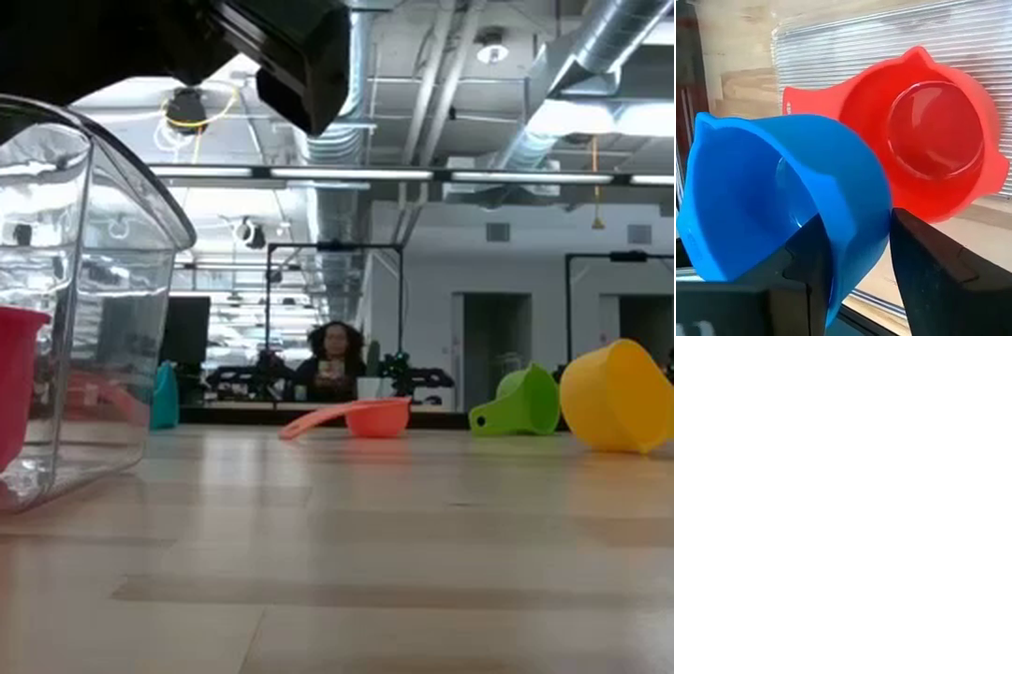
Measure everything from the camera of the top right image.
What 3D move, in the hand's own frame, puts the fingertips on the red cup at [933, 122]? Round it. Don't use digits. Five centimetres to the right, one centimetre up, ten centimetres forward
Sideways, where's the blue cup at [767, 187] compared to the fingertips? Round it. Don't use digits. Four centimetres to the left
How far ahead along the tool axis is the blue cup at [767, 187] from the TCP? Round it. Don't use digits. Three centimetres
